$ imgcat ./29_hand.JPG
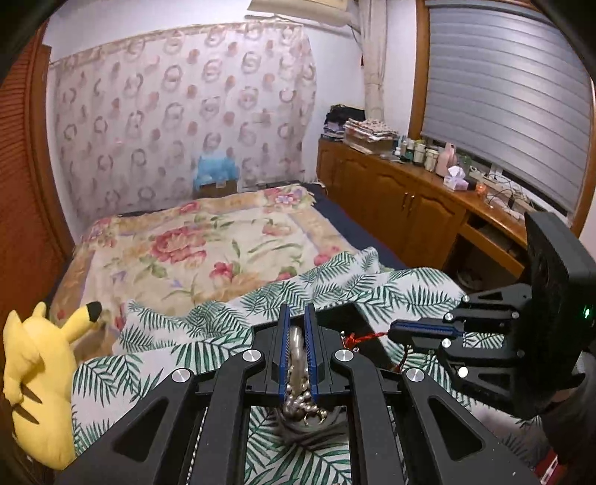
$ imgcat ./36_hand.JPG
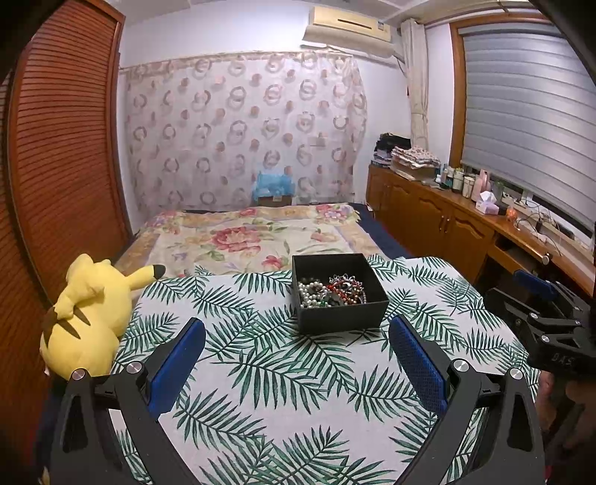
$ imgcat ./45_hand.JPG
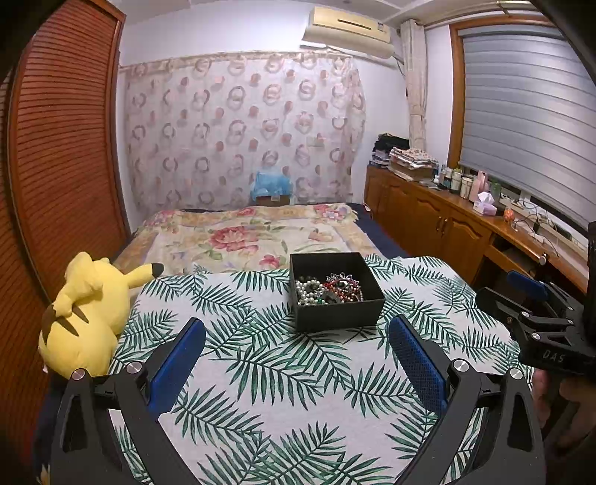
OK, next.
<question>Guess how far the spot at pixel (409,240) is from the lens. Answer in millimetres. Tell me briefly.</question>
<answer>I'd say 1717 millimeters.</answer>
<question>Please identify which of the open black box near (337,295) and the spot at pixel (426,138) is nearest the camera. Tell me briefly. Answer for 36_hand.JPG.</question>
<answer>The open black box near (337,295) is closer.</answer>
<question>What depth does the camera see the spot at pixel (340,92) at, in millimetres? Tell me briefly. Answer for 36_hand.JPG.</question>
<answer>About 1759 millimeters.</answer>
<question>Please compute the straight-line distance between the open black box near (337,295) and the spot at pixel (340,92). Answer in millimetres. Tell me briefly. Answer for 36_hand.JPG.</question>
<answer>The distance is about 2164 millimeters.</answer>
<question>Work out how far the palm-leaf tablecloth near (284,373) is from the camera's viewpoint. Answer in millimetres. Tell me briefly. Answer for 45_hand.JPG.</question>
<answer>Maybe 265 millimeters.</answer>
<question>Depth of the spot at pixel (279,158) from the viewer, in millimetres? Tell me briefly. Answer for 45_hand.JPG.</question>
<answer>About 2032 millimeters.</answer>
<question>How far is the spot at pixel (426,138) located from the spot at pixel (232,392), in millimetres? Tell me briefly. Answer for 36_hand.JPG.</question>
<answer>Around 2357 millimeters.</answer>
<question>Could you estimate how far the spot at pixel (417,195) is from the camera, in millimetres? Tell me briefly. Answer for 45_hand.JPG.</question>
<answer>1557 millimeters.</answer>
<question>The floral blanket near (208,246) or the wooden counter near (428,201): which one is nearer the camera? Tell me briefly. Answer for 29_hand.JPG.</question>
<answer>Should be the floral blanket.</answer>
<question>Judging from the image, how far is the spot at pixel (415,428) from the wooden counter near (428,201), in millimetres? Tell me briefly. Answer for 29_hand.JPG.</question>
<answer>Around 1398 millimeters, point to point.</answer>
